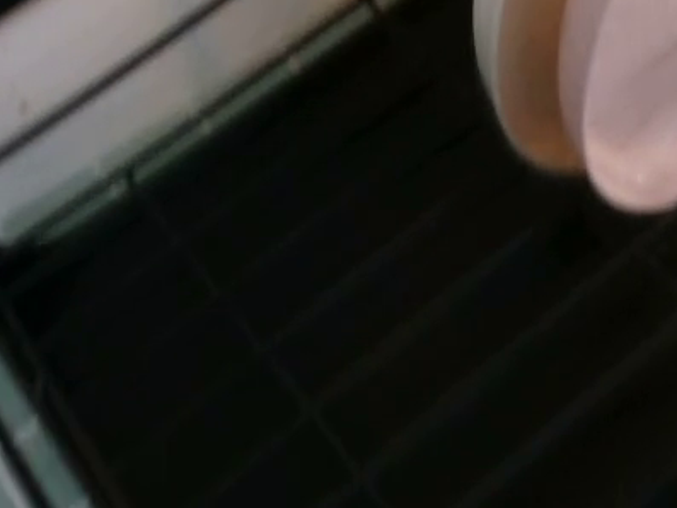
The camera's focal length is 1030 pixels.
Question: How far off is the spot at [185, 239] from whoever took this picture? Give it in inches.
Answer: 16.8 inches

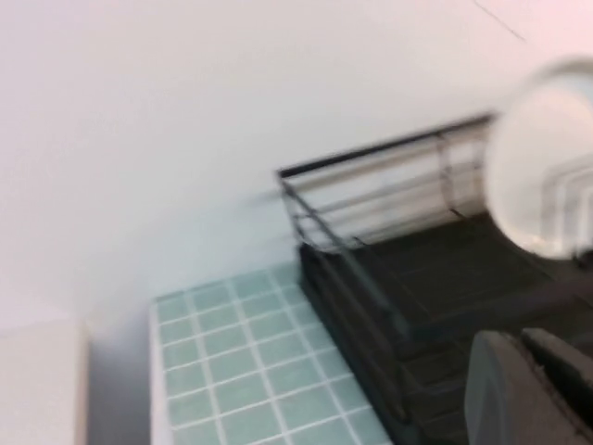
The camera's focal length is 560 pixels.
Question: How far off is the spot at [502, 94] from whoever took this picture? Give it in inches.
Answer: 24.7 inches

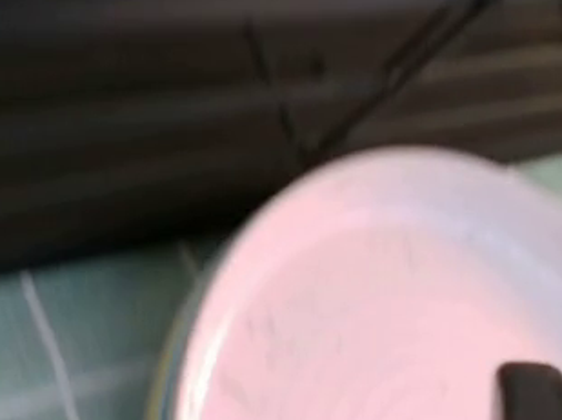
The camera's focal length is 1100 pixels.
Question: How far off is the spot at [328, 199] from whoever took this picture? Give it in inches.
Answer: 12.7 inches

